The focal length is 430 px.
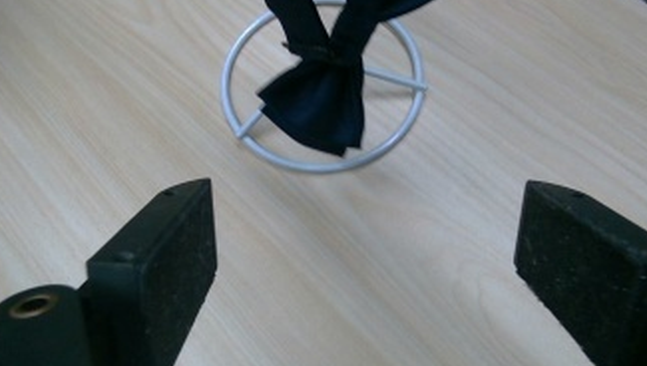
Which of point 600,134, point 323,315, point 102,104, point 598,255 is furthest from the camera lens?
point 102,104

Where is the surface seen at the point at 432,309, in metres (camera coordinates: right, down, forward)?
(0.061, 0.070, 0.239)

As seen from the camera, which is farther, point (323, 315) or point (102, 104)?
point (102, 104)

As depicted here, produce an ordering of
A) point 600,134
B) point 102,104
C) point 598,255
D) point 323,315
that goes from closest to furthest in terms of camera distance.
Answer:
1. point 598,255
2. point 323,315
3. point 600,134
4. point 102,104

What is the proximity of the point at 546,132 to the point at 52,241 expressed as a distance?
1.038ft

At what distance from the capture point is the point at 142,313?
0.216 ft

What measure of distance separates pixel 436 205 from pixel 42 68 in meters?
0.296

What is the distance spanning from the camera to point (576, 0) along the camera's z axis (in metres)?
0.302

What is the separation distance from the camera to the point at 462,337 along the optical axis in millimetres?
234

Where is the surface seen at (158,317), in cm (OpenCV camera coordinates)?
(-2.6, 2.2, 7.0)

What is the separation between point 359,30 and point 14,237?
0.821 feet

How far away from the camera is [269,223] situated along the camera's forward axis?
0.862 ft

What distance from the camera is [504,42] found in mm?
295

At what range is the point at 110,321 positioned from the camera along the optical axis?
6.6 centimetres

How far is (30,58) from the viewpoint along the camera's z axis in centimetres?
32.0

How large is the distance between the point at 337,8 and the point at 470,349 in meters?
0.244

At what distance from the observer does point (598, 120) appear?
27.1 cm

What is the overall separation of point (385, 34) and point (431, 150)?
0.093 m

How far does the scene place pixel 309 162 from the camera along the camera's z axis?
0.901 feet

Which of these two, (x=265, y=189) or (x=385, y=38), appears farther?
(x=385, y=38)

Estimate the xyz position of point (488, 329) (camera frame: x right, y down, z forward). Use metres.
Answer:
(0.090, 0.080, 0.234)

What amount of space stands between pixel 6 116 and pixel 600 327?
14.28 inches
